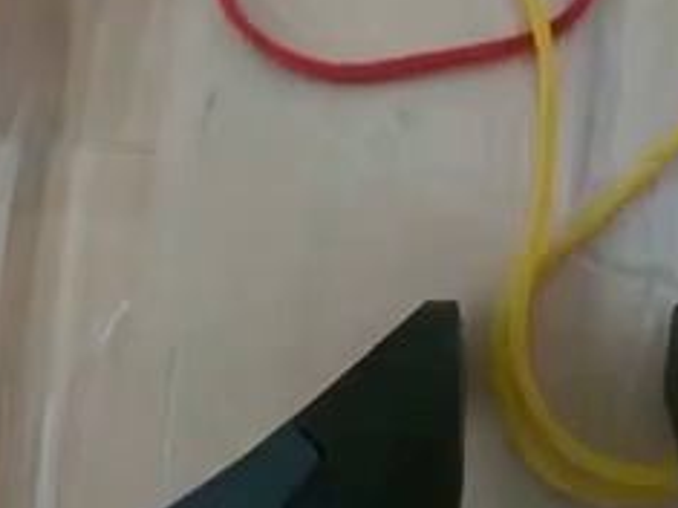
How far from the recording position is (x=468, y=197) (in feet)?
0.364

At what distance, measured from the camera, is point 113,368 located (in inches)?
4.56

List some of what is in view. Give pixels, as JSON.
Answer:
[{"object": "yellow band", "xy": [630, 174]}]

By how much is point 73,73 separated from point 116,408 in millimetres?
41

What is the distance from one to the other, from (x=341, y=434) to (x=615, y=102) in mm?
58

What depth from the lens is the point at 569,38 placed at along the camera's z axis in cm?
11.0

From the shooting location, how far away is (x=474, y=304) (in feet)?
0.361

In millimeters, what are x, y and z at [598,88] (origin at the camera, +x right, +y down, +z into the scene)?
(32, -20, 109)

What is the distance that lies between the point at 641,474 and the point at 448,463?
0.031 m

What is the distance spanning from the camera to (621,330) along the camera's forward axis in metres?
0.107

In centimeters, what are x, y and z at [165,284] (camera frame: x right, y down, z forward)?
(-2.0, 0.3, 11.6)

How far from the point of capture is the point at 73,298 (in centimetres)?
11.7

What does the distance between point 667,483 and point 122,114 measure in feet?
0.257

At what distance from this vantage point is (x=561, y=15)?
0.110 meters

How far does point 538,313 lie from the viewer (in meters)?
0.109
